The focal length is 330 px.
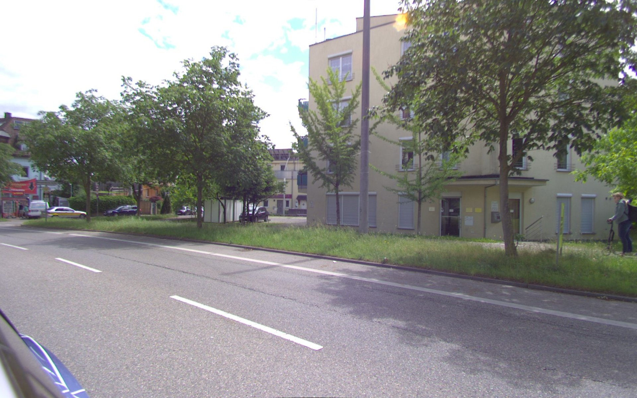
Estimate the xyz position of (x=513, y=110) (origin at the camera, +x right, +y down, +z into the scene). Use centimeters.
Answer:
(496, -211, 823)

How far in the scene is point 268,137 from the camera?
635 inches

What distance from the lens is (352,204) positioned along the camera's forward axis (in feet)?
68.4

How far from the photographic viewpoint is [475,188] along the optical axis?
670 inches

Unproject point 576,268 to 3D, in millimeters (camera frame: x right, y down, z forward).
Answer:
(5290, 1376, 6652)

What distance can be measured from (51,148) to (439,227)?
79.1ft

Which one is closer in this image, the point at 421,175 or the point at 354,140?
the point at 421,175

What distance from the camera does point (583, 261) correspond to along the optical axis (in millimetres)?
7051

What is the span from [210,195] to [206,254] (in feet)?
50.1

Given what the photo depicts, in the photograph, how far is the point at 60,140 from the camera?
21.1 meters

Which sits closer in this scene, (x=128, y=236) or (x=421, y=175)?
(x=421, y=175)

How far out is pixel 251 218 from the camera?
29.5m

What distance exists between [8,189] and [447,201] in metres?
49.3

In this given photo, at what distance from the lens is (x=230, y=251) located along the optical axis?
11.0 meters

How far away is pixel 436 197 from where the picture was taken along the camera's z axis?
15.3 meters

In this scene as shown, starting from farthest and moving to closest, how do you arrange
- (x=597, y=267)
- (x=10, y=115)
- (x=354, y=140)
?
(x=10, y=115) > (x=354, y=140) > (x=597, y=267)

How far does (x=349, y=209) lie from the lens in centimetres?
2097

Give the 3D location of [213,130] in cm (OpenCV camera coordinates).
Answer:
(-461, -301, 1518)

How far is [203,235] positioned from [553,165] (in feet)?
58.9

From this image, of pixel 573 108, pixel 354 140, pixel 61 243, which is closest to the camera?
pixel 573 108

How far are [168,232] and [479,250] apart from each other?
13.5 m

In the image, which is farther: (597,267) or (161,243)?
(161,243)

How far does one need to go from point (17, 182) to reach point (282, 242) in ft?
150
